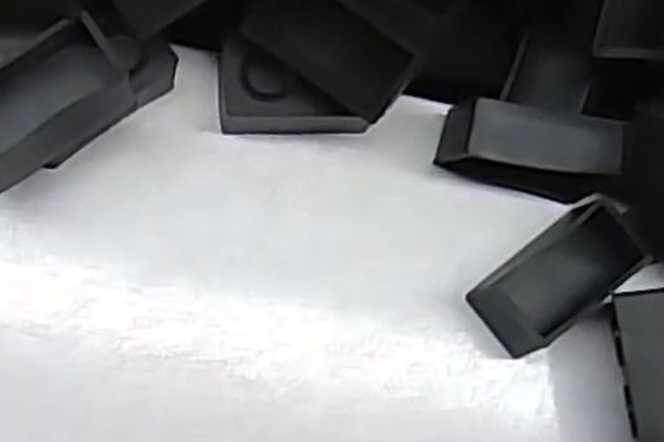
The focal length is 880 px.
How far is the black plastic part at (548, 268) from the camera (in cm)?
24.0
